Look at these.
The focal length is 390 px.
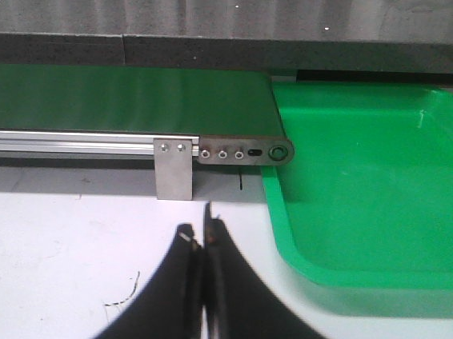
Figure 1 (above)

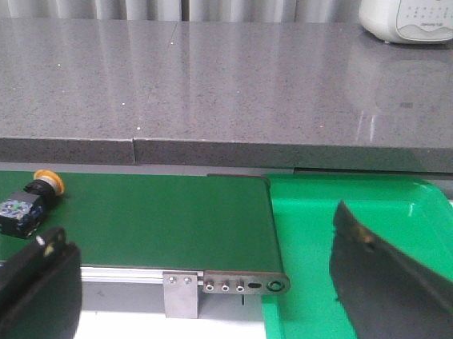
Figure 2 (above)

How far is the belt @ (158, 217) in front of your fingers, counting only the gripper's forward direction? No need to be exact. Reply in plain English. Approximately 11 inches.
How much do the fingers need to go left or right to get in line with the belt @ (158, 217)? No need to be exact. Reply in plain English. 2 inches to the left.
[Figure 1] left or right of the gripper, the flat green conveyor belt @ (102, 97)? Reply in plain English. My answer: left.
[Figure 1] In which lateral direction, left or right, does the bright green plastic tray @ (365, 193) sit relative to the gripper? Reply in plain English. Right!
